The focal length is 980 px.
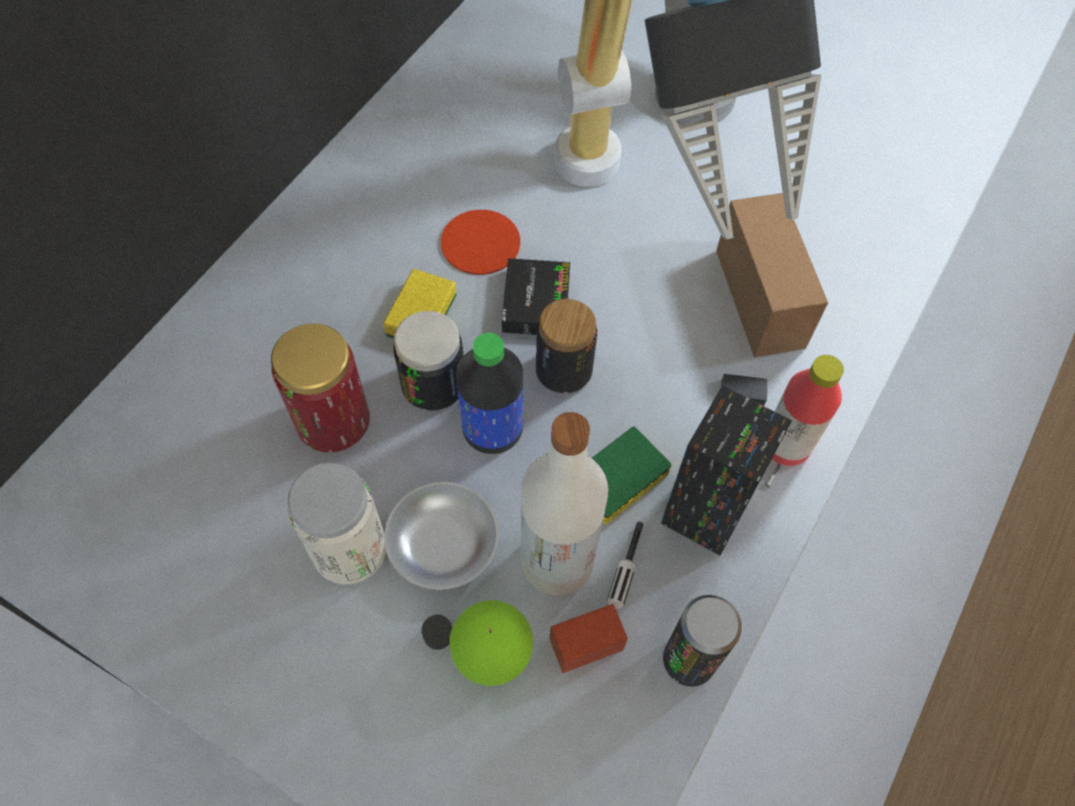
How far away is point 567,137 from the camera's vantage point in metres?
1.254

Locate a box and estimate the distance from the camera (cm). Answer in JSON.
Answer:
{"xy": [723, 468], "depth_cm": 87.3}

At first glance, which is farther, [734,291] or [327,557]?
[734,291]

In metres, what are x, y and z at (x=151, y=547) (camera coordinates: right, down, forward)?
(-0.401, 0.151, 1.020)

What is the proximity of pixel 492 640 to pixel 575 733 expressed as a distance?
0.128 metres

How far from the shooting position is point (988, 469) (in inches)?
70.55

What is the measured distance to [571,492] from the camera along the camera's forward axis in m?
0.812

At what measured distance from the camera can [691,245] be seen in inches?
47.97

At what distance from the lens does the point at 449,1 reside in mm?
1388

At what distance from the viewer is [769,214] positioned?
3.678 ft

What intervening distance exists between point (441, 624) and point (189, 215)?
544 millimetres

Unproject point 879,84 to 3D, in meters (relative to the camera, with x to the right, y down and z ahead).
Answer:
(0.473, -0.441, 1.357)

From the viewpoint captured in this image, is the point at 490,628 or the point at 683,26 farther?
the point at 490,628

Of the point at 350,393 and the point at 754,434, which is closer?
the point at 754,434

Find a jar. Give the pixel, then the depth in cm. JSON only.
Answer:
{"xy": [565, 346], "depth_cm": 102.5}

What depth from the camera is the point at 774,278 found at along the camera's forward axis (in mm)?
1078

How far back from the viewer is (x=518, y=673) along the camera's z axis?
922mm

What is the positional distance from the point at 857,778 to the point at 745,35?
4.054 feet

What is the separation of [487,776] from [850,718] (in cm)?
87.3
